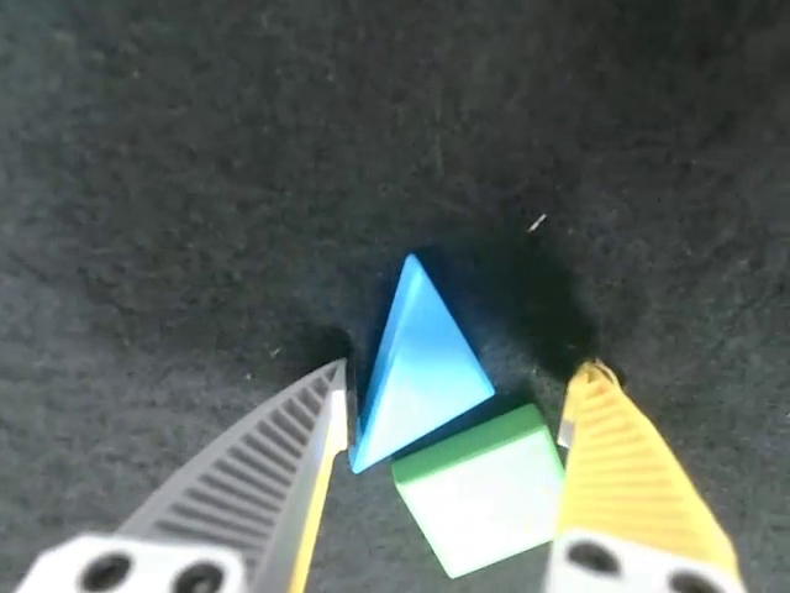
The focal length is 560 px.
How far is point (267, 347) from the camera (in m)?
0.111
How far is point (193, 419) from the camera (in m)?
0.115
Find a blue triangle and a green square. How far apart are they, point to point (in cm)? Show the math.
Blue triangle: at (428, 379), depth ~ 11.0 cm
Green square: at (482, 491), depth ~ 12.1 cm
Difference in the image plane ~ 2.8 cm
Depth difference = 12.1 - 11.0 = 1.1 cm
Straight-line distance = sqrt(difference in the image plane**2 + depth difference**2) = sqrt(2.8**2 + 1.1**2) = 3.0 cm
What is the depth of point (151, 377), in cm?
11.0
